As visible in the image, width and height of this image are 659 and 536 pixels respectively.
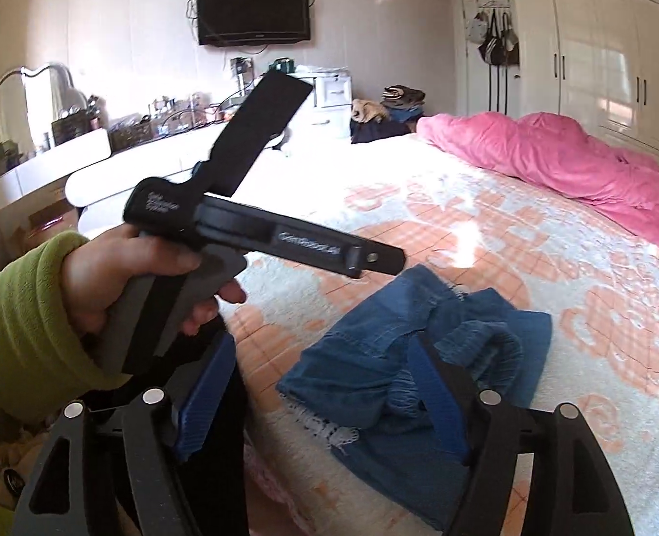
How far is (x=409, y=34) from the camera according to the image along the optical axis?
212.5 centimetres

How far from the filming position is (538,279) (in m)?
0.346

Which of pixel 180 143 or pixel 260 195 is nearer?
pixel 260 195

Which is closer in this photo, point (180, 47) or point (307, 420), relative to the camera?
point (307, 420)

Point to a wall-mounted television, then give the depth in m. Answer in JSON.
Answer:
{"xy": [254, 8], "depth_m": 1.252}

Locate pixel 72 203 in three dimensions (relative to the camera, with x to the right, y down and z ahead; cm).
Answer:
(-116.0, -28.5, 95.5)

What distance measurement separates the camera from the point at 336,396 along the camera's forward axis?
0.196 metres

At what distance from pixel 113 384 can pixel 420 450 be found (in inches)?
8.65

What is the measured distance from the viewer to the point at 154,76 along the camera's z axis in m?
1.209

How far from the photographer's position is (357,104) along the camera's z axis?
5.633 feet

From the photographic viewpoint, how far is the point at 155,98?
1278 mm

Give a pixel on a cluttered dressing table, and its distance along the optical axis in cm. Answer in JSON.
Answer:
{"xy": [80, 149], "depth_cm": 88.4}

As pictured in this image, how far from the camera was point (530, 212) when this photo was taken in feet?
1.724

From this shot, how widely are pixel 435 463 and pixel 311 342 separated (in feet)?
0.555

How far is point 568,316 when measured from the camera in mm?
278

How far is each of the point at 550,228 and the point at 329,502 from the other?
0.574 meters

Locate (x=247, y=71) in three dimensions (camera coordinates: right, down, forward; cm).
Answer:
(-49.8, -119.9, 149.7)

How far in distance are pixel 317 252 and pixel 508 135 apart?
896 millimetres
